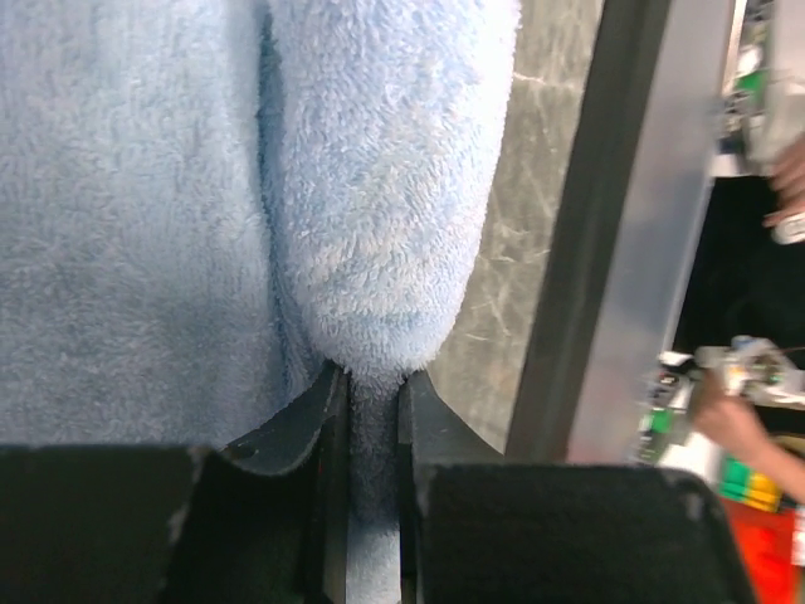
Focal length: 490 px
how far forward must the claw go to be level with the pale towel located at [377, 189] 9 mm
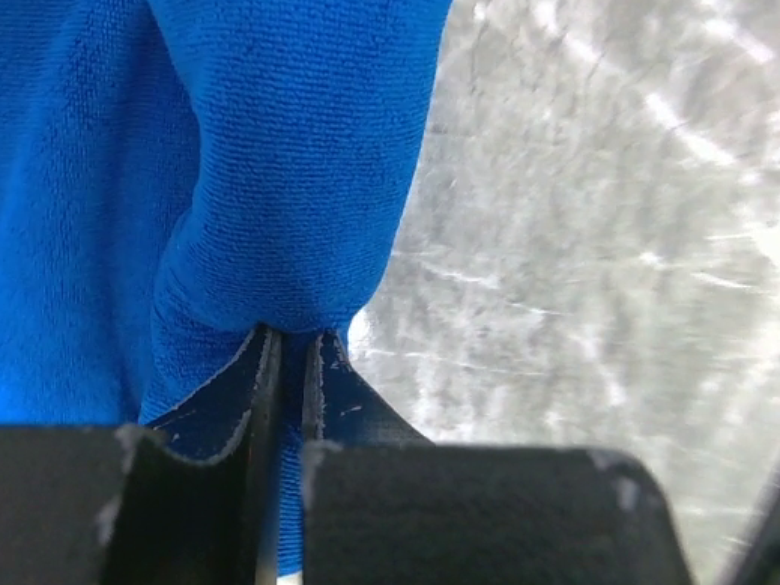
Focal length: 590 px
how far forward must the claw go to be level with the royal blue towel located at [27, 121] 28 mm
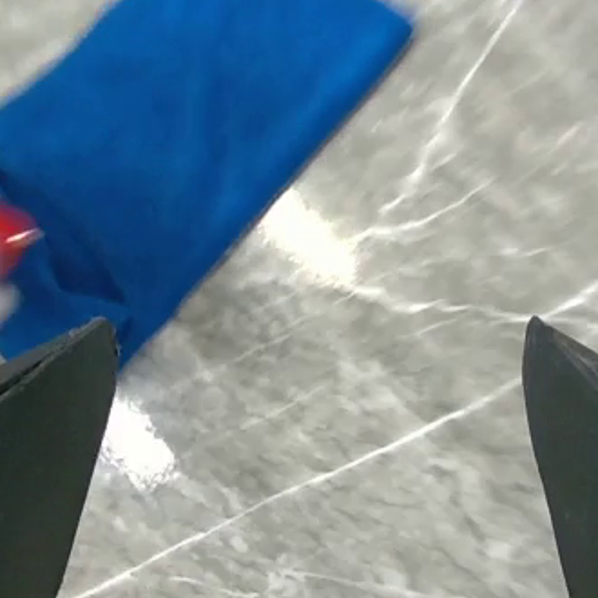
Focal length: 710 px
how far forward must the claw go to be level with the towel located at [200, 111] 239 mm
